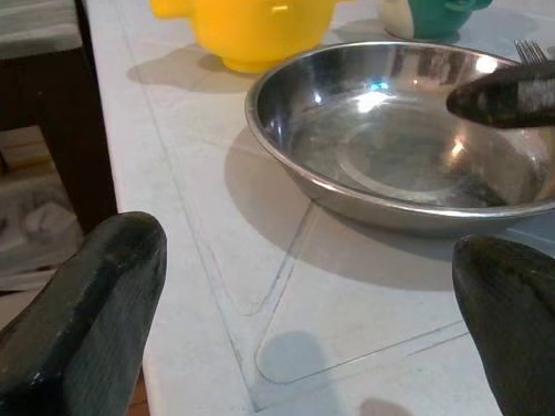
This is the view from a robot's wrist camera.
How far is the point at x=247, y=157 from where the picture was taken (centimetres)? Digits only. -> 23.0
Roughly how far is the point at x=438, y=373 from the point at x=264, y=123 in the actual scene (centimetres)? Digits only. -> 13.0
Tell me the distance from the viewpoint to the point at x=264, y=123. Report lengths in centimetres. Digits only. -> 21.1
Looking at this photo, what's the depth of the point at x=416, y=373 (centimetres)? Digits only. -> 13.4
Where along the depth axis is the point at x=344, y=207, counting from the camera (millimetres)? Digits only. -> 178
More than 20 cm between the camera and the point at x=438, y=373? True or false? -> false
